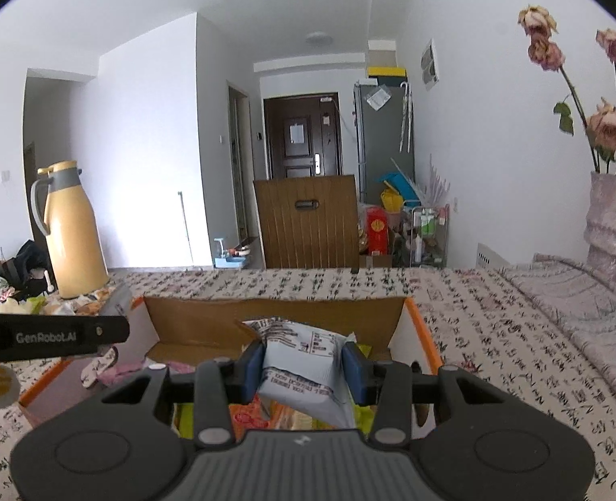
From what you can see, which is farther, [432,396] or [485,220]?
[485,220]

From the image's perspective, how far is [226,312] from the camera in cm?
33.2

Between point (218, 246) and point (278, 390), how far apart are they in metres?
2.979

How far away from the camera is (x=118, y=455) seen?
0.127 ft

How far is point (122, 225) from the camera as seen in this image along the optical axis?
9.282 ft

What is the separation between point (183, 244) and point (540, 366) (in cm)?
298.2

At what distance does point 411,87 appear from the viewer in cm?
247.4

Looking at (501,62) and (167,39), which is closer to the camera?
(501,62)

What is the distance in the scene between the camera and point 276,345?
0.392 ft

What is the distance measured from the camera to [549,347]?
27.7 cm

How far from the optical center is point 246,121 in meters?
3.827

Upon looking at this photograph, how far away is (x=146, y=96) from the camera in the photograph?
7.905ft

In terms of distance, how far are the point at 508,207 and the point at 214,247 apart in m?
2.566

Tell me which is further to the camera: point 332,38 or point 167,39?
point 332,38

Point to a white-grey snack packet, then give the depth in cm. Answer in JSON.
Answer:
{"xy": [303, 363], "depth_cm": 11.4}

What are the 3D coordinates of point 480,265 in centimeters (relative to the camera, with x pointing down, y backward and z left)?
(5.9, -130.7, -85.2)

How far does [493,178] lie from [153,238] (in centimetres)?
297.1

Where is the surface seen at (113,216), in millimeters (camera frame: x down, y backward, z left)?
(-422, -2807, 2138)
